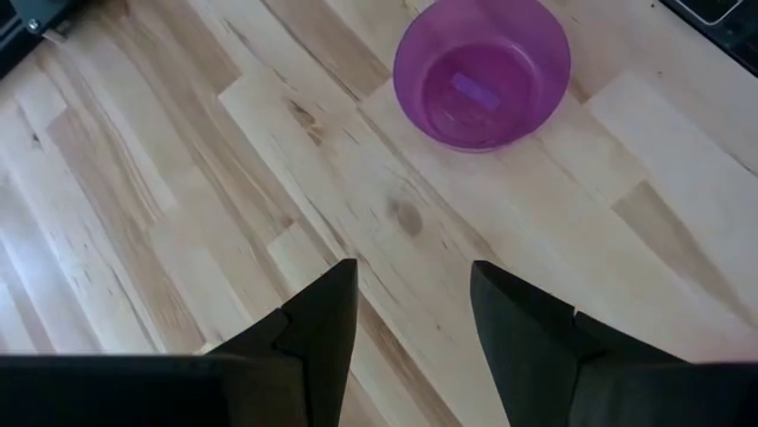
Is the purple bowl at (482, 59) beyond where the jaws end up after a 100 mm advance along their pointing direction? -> yes
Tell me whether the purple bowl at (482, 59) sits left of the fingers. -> no
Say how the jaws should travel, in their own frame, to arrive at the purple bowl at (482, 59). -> 69 mm right, 70 mm up, 234 mm forward
